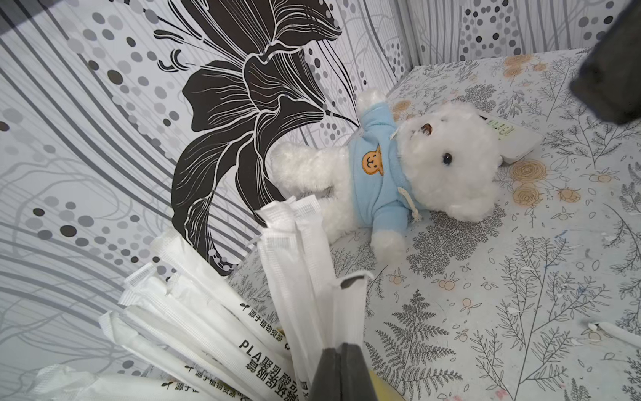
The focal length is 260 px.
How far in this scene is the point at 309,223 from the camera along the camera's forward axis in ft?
0.363

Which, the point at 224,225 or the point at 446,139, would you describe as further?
the point at 224,225

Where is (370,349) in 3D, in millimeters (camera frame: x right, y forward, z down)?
(57, 277, 155)

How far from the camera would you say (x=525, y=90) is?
0.412m

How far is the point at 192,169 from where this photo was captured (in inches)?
17.41

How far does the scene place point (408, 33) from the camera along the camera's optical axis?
640 mm

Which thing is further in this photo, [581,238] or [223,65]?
[223,65]

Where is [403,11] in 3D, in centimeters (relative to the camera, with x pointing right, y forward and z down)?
(19.7, 61.3, -41.7)

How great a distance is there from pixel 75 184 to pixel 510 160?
0.576 metres

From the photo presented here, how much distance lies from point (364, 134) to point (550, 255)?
249 millimetres

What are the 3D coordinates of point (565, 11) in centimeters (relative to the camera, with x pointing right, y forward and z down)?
(42.9, 43.4, -31.0)

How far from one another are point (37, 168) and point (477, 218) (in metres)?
0.533

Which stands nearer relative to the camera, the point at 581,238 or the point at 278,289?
the point at 278,289

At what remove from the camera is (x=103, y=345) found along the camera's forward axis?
16.49 inches

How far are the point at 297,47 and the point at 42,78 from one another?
14.01 inches

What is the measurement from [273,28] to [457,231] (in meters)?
0.436

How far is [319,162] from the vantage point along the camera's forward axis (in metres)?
0.385

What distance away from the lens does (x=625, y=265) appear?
21.4 centimetres

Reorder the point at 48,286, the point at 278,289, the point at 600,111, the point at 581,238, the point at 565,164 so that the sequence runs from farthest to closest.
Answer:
1. the point at 48,286
2. the point at 565,164
3. the point at 581,238
4. the point at 278,289
5. the point at 600,111

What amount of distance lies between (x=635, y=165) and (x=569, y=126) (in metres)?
0.091

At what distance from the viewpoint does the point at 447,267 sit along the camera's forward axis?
0.960 feet

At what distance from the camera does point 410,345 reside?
0.260 metres

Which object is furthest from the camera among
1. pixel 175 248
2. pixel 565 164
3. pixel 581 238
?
pixel 565 164
